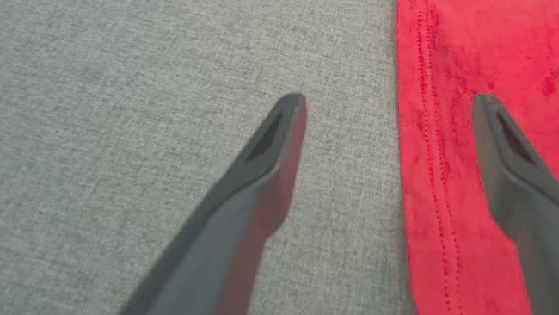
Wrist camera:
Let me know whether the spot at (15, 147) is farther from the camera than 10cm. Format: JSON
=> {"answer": true}
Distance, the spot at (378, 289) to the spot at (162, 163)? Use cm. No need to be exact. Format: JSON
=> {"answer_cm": 9}
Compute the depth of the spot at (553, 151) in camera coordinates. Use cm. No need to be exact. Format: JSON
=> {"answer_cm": 17}
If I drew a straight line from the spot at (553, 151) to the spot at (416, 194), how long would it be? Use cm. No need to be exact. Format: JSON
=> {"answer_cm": 7}
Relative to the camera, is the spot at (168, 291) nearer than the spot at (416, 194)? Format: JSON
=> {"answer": true}
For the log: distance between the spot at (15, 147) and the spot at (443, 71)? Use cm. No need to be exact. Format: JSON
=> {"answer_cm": 17}
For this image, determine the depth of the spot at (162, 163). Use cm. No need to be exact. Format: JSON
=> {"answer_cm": 17}
